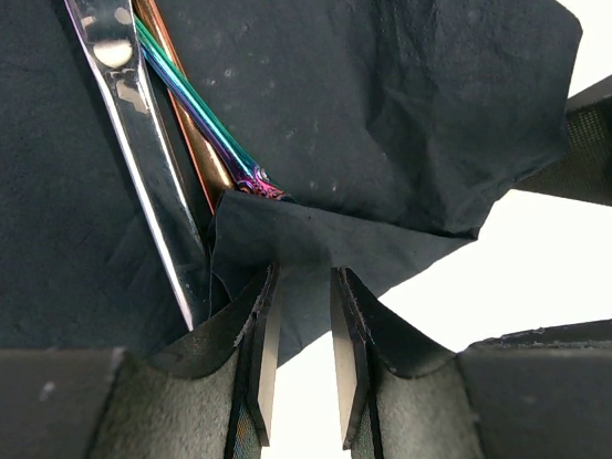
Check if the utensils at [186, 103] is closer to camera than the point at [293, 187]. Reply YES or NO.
YES.
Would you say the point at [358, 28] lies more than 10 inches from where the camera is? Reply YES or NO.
NO.
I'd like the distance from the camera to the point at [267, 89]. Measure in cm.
13.4 centimeters from the camera.
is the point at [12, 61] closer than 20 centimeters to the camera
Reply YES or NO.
YES.
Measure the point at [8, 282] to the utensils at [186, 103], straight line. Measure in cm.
roughly 6.7 centimeters
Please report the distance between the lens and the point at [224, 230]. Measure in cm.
It's roughly 13.2 centimeters from the lens.
